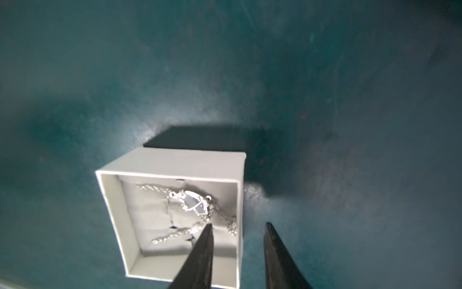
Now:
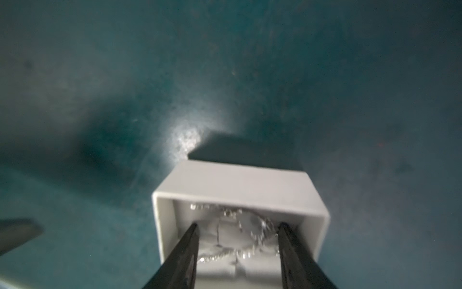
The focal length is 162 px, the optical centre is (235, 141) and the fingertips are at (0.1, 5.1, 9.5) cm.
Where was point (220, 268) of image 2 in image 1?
[177, 244]
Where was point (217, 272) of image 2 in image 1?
[175, 247]
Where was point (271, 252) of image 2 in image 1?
[222, 230]
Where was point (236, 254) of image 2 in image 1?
[189, 232]
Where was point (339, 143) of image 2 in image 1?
[269, 121]
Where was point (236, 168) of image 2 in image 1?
[180, 152]
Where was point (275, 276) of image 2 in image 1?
[229, 249]
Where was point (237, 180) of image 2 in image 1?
[178, 161]
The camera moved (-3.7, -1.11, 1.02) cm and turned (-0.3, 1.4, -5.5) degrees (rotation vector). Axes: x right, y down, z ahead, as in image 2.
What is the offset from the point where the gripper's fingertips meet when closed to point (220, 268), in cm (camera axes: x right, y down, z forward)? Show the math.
Match in image 1: (177, 244)
Lens distortion: small
With the camera's turn undone = (177, 244) rotated by (0.3, -1.4, 5.5) degrees = (163, 238)
Disparity in x = 163 - 220 = -57 px
Pixels from centre = 163 - 235 = -72 px
Depth = (focal length · move right - pixels from centre · move ahead) / disparity = (162 · (-3.7) - (-72) · 1.02) / (-57) = (-599.4 - (-73.44)) / (-57) = -525.96 / (-57) = 9.2 cm
Right of the camera ≈ -0.9 cm
Down from the camera ≈ 6.8 cm
Offset = (right, down, depth) - fingertips = (-0.9, 6.8, 9.2) - (0.1, 5.1, 9.5) = (-1.0, 1.7, -0.3) cm
Between the fingers? maybe
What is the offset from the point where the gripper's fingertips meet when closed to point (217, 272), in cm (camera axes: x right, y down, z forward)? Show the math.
Match in image 1: (175, 247)
Lens distortion: small
With the camera's turn undone = (175, 247) rotated by (0.3, -1.4, 5.5) degrees = (161, 240)
Disparity in x = 161 - 217 = -56 px
Pixels from centre = 161 - 235 = -74 px
Depth = (focal length · move right - pixels from centre · move ahead) / disparity = (162 · (-3.7) - (-74) · 1.02) / (-56) = (-599.4 - (-75.48)) / (-56) = -523.92 / (-56) = 9.4 cm
Right of the camera ≈ -1.0 cm
Down from the camera ≈ 7.0 cm
Offset = (right, down, depth) - fingertips = (-1.0, 7.0, 9.4) - (0.1, 5.1, 9.5) = (-1.1, 1.9, -0.1) cm
Between the fingers? maybe
